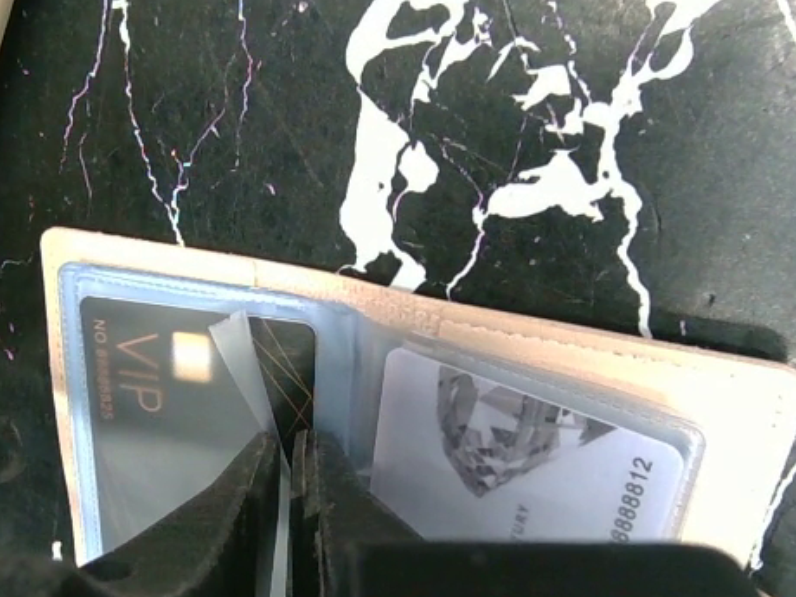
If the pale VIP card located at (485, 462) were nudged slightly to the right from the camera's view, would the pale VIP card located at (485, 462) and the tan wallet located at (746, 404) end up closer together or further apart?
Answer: Closer together.
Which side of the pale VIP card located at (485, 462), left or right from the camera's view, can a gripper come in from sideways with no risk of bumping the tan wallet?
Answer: Left.
